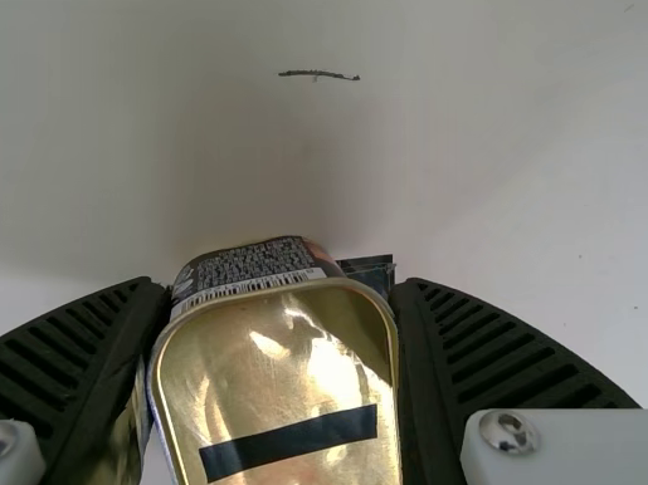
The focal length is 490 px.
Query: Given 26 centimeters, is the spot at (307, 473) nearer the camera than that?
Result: yes
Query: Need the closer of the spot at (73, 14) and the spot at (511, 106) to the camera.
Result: the spot at (73, 14)
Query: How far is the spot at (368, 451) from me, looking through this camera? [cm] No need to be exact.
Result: 11 centimeters
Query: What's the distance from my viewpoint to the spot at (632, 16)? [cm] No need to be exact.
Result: 14 centimeters
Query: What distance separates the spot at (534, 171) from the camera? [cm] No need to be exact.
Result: 15 centimeters
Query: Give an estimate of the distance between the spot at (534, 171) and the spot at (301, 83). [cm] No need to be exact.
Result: 8 centimeters
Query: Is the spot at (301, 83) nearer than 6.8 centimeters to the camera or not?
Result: no
